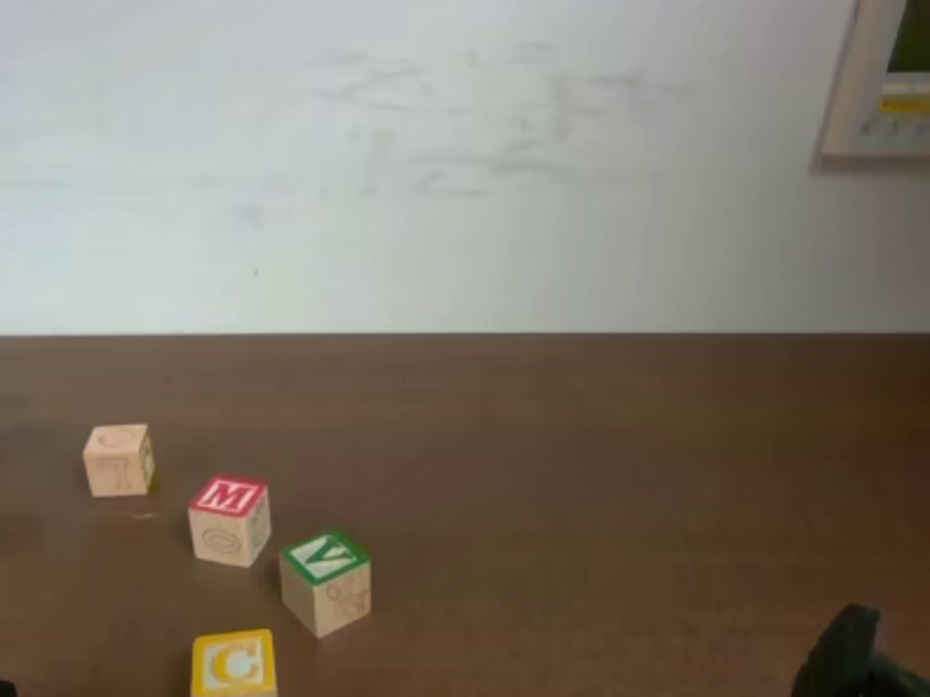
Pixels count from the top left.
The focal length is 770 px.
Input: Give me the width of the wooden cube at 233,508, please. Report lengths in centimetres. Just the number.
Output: 3.8
